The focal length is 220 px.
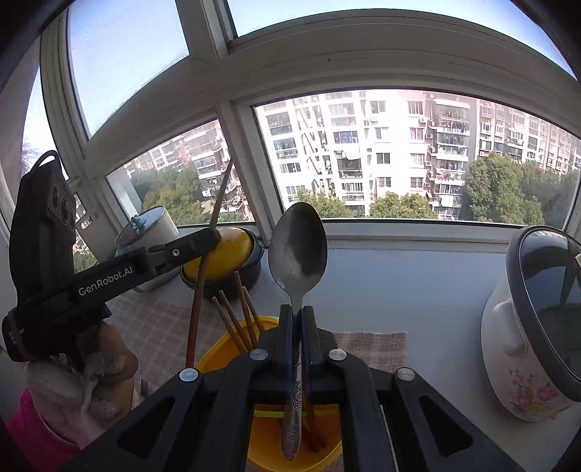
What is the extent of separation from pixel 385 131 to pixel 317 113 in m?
0.127

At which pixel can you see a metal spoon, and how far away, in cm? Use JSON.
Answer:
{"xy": [298, 247], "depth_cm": 13.4}

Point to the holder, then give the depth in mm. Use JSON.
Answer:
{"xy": [218, 350], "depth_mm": 188}

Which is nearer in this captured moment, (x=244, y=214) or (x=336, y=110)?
(x=336, y=110)

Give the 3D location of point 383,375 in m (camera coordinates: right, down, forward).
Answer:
(0.033, 0.045, 0.068)

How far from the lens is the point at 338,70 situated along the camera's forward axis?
237 millimetres

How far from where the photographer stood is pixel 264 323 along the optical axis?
200 millimetres

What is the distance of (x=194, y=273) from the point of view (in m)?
0.371

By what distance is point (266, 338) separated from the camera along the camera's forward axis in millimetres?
93

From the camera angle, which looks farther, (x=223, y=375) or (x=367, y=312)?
(x=367, y=312)

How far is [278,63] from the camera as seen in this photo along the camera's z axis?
245mm

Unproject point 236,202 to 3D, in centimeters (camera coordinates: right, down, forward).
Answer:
(-14.4, -12.7, 54.7)

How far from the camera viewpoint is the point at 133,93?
1.082 ft

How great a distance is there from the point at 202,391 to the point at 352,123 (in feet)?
1.382

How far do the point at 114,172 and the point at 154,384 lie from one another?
72.7 centimetres

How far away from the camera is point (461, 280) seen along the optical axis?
325 millimetres

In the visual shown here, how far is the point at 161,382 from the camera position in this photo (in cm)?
29.7

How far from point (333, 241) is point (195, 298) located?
365 mm

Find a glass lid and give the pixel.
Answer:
[534,301]

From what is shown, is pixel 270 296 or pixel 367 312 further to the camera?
pixel 270 296
